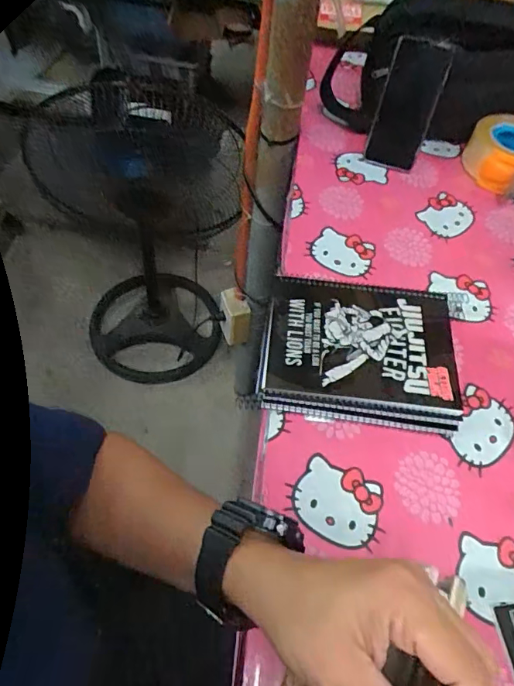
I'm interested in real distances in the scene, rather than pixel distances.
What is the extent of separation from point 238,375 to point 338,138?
0.803m

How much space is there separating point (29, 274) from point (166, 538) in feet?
4.436

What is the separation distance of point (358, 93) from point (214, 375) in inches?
33.54

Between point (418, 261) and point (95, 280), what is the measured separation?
1.082 m

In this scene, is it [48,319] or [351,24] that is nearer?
[351,24]

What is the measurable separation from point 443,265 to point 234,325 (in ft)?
1.862

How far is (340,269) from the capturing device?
2.005ft

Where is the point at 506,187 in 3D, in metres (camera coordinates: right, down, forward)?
(0.352, -0.219, 0.682)

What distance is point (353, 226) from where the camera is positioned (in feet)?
2.136

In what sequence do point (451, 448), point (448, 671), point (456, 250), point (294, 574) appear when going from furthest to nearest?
1. point (456, 250)
2. point (451, 448)
3. point (294, 574)
4. point (448, 671)

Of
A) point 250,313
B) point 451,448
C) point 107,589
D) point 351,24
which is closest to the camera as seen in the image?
point 107,589

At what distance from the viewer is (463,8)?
24.51 inches

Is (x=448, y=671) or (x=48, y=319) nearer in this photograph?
(x=448, y=671)

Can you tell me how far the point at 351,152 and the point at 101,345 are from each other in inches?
38.39

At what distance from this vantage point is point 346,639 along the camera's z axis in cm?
20.4

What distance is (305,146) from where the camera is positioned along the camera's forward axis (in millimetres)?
709

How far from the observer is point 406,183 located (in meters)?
0.705

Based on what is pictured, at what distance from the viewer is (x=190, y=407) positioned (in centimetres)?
145.3

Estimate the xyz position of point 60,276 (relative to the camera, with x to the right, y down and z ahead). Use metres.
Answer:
(-0.589, -0.201, 1.451)

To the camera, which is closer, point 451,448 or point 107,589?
point 107,589

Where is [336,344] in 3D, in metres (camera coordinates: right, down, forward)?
(0.084, 0.001, 0.510)

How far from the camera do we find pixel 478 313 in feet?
1.911

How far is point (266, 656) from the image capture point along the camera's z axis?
38.1 cm
